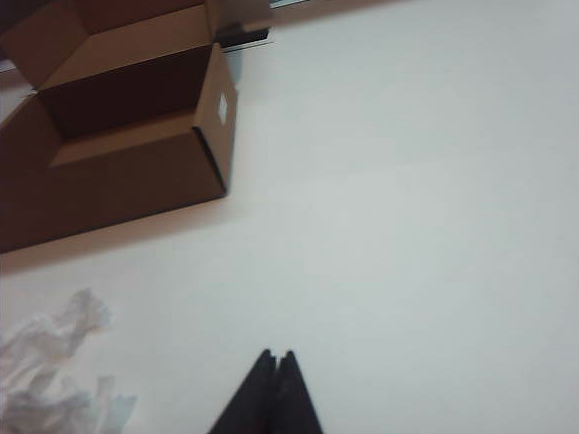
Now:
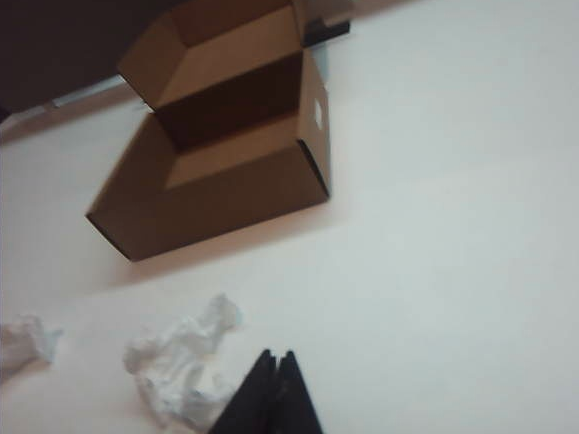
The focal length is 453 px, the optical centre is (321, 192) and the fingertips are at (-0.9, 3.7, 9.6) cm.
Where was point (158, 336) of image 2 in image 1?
[1, 334]
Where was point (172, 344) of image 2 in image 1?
[16, 344]
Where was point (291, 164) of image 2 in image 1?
[185, 152]
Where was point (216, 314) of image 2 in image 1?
[77, 312]
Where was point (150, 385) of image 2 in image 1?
out of view
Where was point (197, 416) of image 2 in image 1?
[28, 422]
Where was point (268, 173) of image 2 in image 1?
[158, 160]
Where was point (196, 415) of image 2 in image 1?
[26, 421]
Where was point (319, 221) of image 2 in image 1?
[213, 216]
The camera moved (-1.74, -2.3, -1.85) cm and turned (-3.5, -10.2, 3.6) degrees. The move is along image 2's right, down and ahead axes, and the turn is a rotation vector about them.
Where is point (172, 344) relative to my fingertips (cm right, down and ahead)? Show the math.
In image 1: (16, 344)
Lens distortion: small
Corrected for the turn = (16, 344) rotated by (3.5, 10.2, -3.6) degrees = (134, 316)
Shift in x = 134 − 172 = -38 px
Pixels from centre = 134 − 321 = -187 px
Depth = (focal length × move right − pixels from centre × move ahead) / shift = (453 × (-1.74) − (-187) × (-1.85)) / (-38) = (-788.22 − 345.95) / (-38) = -1134.17 / (-38) = 29.8 cm
Right of the camera = (x − centre x) × depth / focal length = (172 − 321) × 29.8 / 453 = -9.8 cm
Down from the camera = (y − centre y) × depth / focal length = (344 − 192) × 29.8 / 453 = 10.0 cm
Offset = (right, down, depth) − fingertips = (-9.8, 10.0, 29.8) − (-0.9, 3.7, 9.6) = (-8.9, 6.3, 20.2) cm
Would the fingertips close on that exact spot? no
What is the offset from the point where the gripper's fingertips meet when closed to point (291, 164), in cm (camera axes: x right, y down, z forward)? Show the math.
In image 1: (185, 152)
Lens distortion: small
Corrected for the turn = (185, 152) rotated by (3.5, 10.2, -3.6) degrees = (266, 132)
Shift in y = 132 − 164 = -32 px
Pixels from centre = 132 − 192 = -60 px
Depth = (focal length × move down − pixels from centre × move ahead) / shift = (453 × (-2.3) − (-60) × (-1.85)) / (-32) = (-1041.9 − 111) / (-32) = -1152.9 / (-32) = 36.0 cm
Right of the camera = (x − centre x) × depth / focal length = (291 − 321) × 36.0 / 453 = -2.4 cm
Down from the camera = (y − centre y) × depth / focal length = (164 − 192) × 36.0 / 453 = -2.2 cm
Offset = (right, down, depth) − fingertips = (-2.4, -2.2, 36.0) − (-0.9, 3.7, 9.6) = (-1.5, -5.9, 26.4) cm
Would the fingertips close on that exact spot? no
